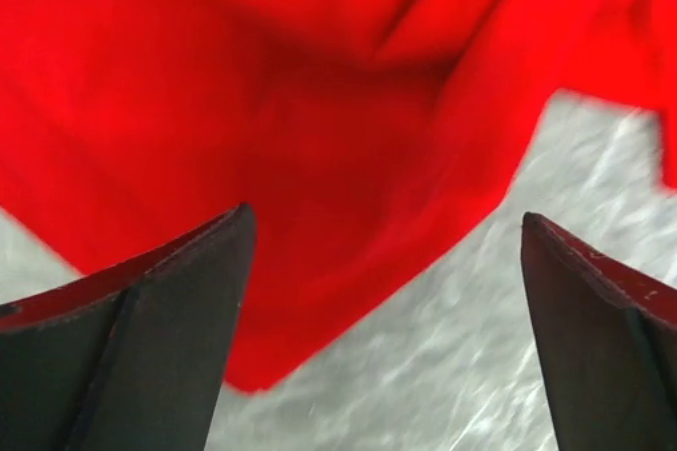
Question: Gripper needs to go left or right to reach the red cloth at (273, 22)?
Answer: Left

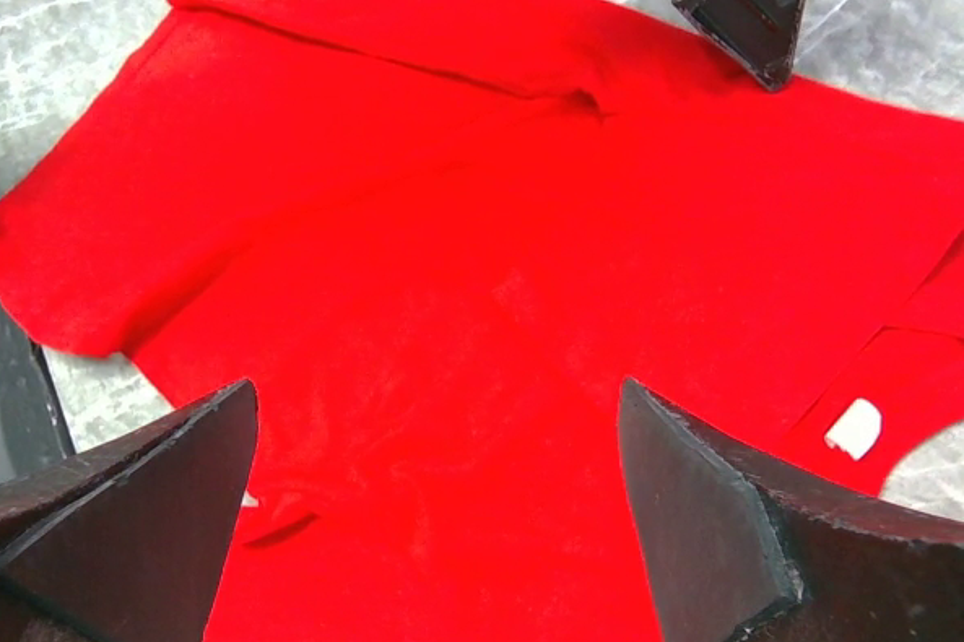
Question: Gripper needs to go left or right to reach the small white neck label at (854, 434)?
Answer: Right

